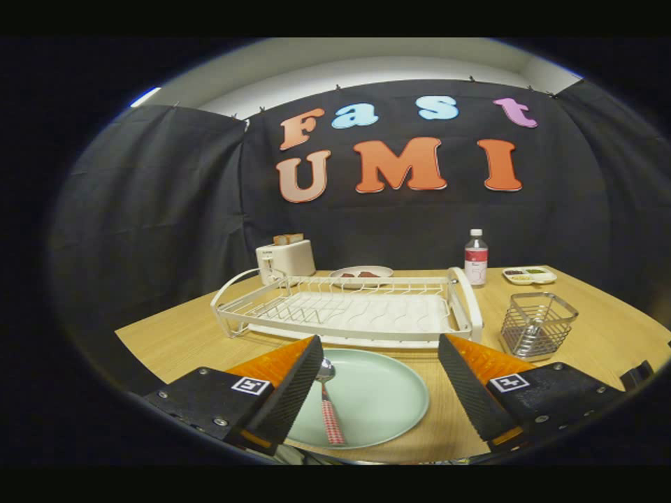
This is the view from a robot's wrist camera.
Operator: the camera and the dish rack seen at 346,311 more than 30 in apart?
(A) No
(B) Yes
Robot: A
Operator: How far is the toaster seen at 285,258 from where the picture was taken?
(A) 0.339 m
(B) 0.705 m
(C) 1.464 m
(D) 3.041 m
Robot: B
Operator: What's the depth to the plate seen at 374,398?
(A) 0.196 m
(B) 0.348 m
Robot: A
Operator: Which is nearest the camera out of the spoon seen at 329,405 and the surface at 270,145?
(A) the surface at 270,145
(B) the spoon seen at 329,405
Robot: B
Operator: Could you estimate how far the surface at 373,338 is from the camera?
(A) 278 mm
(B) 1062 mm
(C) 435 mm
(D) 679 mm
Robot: A
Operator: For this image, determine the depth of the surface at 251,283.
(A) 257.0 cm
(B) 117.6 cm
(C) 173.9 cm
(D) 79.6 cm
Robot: D
